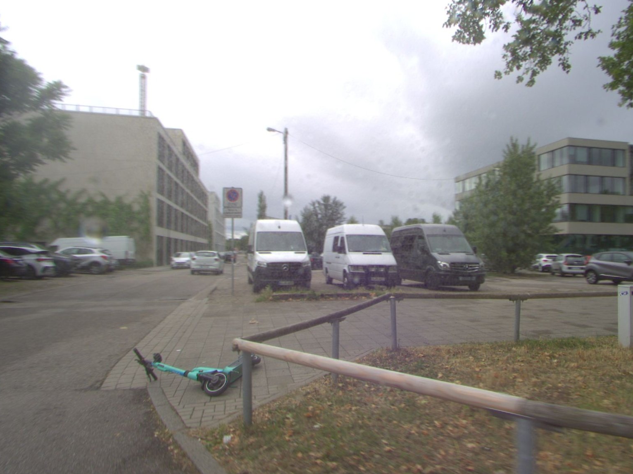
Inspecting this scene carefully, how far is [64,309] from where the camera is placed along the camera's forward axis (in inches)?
401

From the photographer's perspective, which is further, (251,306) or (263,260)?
(263,260)

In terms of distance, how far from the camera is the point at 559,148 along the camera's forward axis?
2127 inches

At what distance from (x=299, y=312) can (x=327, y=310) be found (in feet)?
2.29

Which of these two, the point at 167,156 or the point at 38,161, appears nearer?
the point at 38,161

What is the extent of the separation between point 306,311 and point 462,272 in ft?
23.3

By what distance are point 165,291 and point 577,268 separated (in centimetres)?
2544

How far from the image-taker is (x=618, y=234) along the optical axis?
53.2m

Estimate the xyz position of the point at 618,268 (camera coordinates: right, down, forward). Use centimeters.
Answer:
(1391, 138, 1780)

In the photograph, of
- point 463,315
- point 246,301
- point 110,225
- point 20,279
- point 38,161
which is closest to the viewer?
point 463,315

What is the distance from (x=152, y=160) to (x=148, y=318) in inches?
1428

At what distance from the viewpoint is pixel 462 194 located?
224 feet

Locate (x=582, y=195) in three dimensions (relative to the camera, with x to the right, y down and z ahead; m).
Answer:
(35.81, -5.38, 52.38)

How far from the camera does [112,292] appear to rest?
45.2 ft

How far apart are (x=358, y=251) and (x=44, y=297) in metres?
9.81

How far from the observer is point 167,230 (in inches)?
1862

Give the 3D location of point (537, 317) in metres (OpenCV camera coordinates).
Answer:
(4.88, 1.71, 8.64)

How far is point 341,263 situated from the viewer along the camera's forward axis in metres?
15.4

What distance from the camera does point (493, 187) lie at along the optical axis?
2827cm

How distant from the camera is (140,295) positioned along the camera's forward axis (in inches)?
511

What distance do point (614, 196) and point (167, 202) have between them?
5815 cm

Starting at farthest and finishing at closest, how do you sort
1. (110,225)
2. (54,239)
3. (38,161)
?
(54,239)
(110,225)
(38,161)

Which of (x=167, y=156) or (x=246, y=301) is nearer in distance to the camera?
(x=246, y=301)
